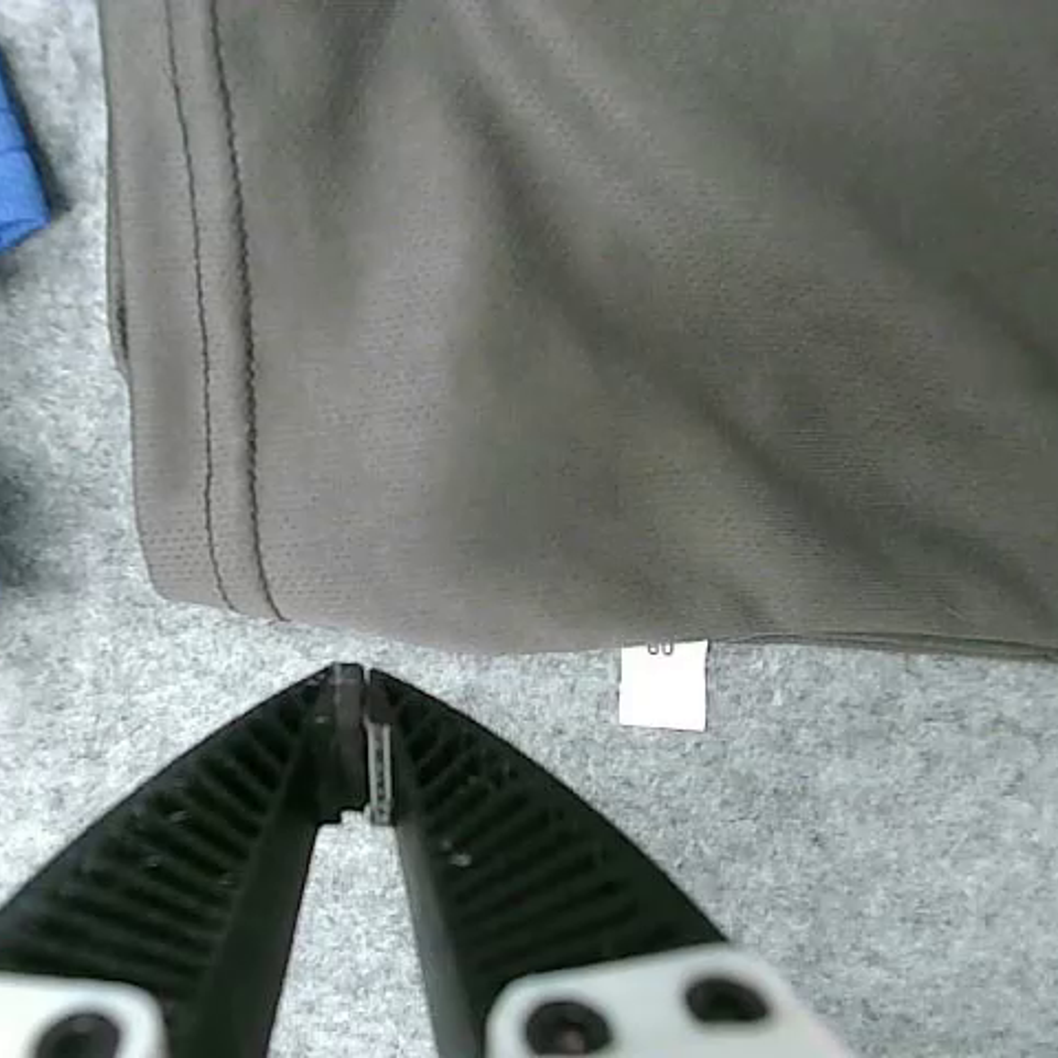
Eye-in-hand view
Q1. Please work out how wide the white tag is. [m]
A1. 0.016 m

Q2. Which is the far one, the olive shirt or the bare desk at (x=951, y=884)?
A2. The bare desk

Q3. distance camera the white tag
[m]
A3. 0.183 m

